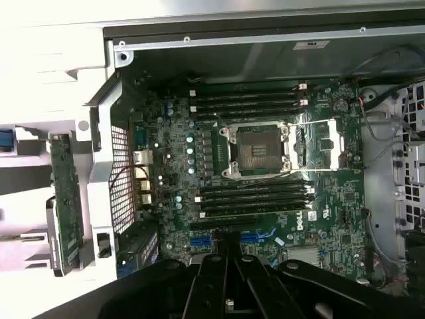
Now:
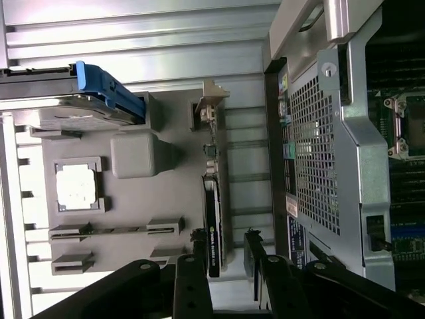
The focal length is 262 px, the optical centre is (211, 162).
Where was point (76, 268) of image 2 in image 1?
out of view
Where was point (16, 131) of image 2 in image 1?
out of view
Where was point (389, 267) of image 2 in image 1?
[113, 269]
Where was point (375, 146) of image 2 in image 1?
[99, 184]
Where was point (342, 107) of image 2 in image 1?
[95, 153]
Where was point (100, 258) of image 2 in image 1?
out of view
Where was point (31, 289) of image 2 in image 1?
out of view
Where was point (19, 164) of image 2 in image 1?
out of view
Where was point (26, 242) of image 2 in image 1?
out of view
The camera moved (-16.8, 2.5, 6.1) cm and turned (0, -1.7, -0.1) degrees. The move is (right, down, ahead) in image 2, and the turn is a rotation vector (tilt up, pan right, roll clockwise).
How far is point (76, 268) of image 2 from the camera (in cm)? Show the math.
Match in image 1: out of view, so can't triangulate
Estimated depth ≈ 28.5 cm
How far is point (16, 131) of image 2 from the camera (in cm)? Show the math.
Match in image 1: out of view, so can't triangulate
Estimated depth ≈ 31.5 cm
